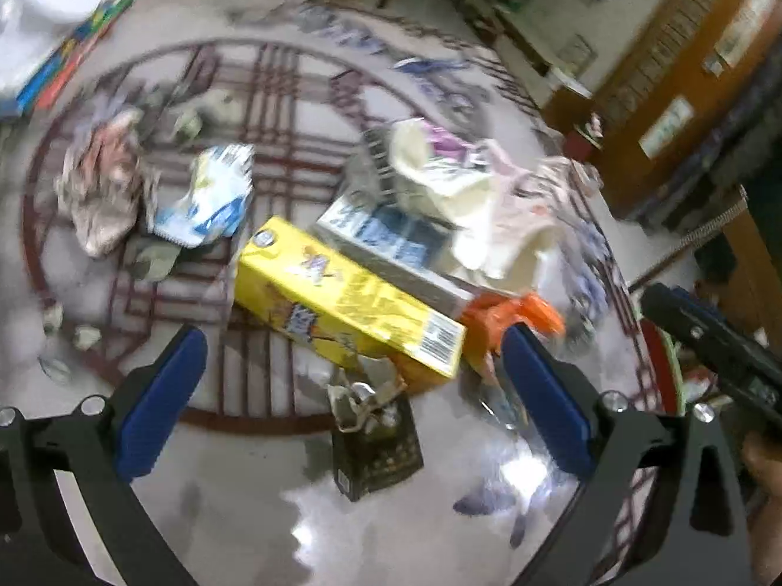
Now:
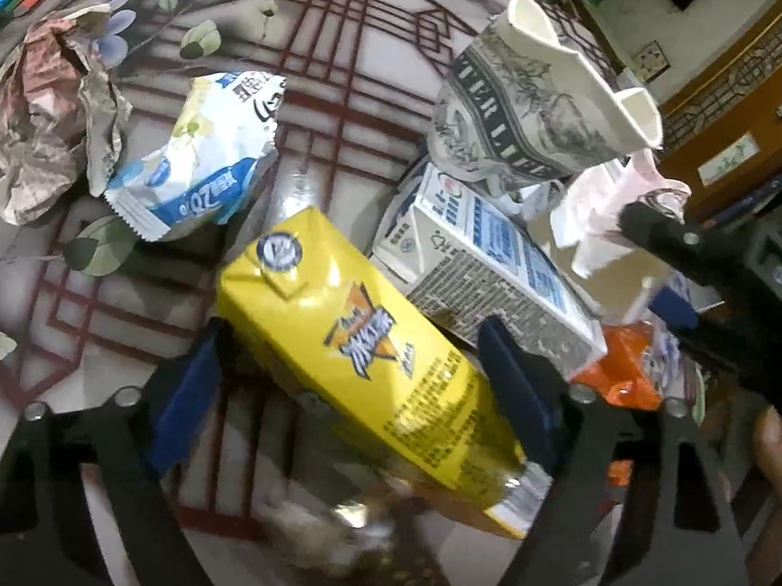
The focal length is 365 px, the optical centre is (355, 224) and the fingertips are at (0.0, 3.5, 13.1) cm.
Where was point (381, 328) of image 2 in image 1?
[323, 263]
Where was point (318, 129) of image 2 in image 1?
[276, 176]
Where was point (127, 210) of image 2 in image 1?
[174, 235]
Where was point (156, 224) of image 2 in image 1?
[194, 239]
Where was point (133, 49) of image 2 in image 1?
[142, 138]
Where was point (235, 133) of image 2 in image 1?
[229, 182]
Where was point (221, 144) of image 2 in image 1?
[223, 190]
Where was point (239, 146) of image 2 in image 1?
[233, 190]
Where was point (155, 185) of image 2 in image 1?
[191, 217]
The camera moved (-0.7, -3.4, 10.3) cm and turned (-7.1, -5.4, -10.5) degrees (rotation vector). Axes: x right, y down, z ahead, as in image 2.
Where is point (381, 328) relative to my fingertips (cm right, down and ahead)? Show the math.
In image 1: (323, 263)
Lens distortion: small
Corrected for the turn = (323, 263) rotated by (7.1, 5.4, 10.5) degrees = (355, 214)
Shift in y = 214 - 328 = -114 px
Pixels from centre = 214 - 224 = -10 px
Depth = (focal length × move down - pixels from centre × move ahead) / shift = (365 × (-3.4) - (-10) × 10.3) / (-114) = (-1241 - (-103)) / (-114) = -1138 / (-114) = 10.0 cm
Right of the camera = (x - centre x) × depth / focal length = (381 - 355) × 10.0 / 365 = 0.7 cm
Down from the camera = (y - centre y) × depth / focal length = (328 - 224) × 10.0 / 365 = 2.8 cm
From the fingertips = (right, down, depth) - fingertips = (0.7, 2.8, 10.0) - (0.0, 3.5, 13.1) = (0.7, -0.7, -3.1) cm
Is that point where the fingertips would close? maybe
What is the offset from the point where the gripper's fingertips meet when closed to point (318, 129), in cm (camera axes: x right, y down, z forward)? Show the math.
In image 1: (276, 176)
Lens distortion: too large to triangulate
Depth by eye ≈ 18.9 cm
Right of the camera ≈ -2.0 cm
Down from the camera ≈ -5.1 cm
From the fingertips = (right, down, depth) - fingertips = (-2.0, -5.1, 18.9) - (0.0, 3.5, 13.1) = (-2.0, -8.6, 5.8) cm
Is that point where the fingertips would close? no
